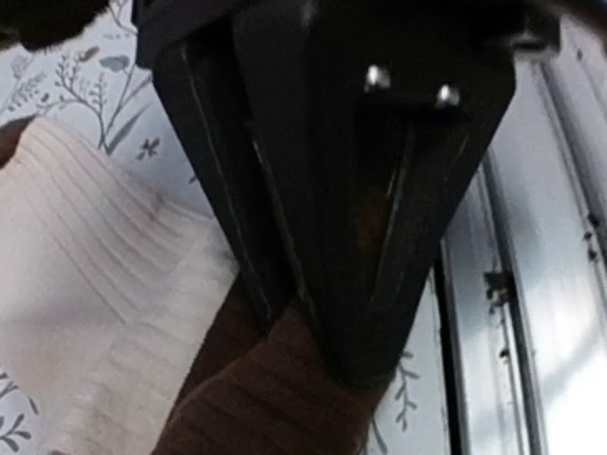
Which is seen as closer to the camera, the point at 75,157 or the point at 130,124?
the point at 75,157

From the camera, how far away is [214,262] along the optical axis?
16.5cm

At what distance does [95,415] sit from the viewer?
137mm

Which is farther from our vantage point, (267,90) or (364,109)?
(364,109)

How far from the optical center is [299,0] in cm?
8.8

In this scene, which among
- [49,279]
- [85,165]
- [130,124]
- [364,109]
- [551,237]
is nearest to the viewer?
[364,109]

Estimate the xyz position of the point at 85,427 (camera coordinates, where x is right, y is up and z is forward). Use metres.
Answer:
(-0.058, -0.051, 0.135)

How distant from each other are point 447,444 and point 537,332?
1.43 inches

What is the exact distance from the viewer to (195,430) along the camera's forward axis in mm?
110

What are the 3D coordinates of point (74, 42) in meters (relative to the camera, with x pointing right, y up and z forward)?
(-0.127, 0.103, 0.288)

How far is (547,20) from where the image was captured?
0.11 m

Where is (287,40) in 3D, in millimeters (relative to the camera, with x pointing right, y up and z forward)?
(-3, 31, 91)

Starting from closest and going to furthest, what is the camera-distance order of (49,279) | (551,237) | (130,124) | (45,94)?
(551,237)
(49,279)
(130,124)
(45,94)

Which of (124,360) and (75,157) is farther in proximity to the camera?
(75,157)

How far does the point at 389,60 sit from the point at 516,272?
0.241ft

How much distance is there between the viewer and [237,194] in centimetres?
11.9

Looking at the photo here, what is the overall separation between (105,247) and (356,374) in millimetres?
101

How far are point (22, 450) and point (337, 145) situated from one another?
138 millimetres

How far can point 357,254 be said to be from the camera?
10.8 centimetres

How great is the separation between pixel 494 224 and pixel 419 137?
4.9 cm

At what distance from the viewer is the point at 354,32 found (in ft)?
0.31

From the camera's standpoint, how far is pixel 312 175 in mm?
98

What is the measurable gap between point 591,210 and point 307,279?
0.298 ft
